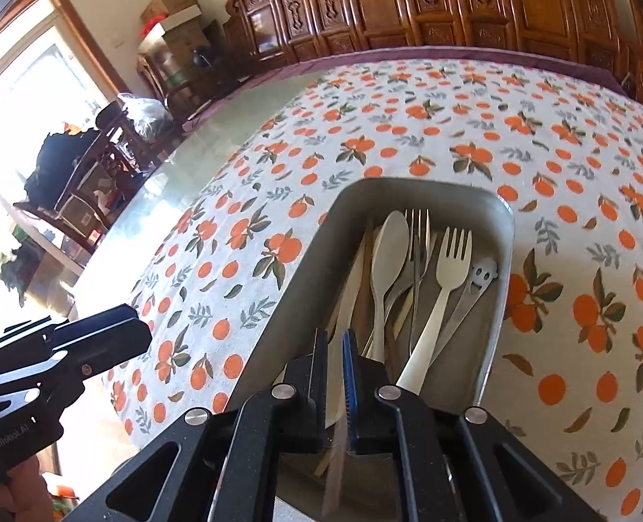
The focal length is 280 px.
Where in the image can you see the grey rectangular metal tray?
(493, 326)

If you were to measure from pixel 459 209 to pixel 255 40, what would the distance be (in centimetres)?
174.9

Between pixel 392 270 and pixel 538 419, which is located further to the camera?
pixel 392 270

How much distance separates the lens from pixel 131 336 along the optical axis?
0.105 meters

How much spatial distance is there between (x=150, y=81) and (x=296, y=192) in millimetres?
1888

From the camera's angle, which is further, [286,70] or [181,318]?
[286,70]

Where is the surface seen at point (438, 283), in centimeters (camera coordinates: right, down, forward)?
(8.2, 1.6, 18.4)

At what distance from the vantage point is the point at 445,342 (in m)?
0.158

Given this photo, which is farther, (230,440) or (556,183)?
(556,183)

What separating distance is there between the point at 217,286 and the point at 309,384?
8.41 inches

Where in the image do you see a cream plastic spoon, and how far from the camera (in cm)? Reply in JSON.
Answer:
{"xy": [391, 245], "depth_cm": 19.0}

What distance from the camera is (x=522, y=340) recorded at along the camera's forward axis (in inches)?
5.50

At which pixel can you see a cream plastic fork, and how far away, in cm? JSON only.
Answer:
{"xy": [452, 254], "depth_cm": 18.7}

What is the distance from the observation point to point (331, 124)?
1.239 feet

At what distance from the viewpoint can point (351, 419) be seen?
0.070 meters

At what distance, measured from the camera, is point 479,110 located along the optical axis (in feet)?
0.934

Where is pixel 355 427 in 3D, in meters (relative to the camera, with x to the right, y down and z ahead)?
(0.009, 0.046, 0.066)

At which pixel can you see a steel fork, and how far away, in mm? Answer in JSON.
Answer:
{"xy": [426, 245], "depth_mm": 192}

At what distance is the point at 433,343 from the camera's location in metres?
0.138

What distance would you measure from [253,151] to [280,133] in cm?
5.3

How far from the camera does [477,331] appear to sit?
6.11 inches
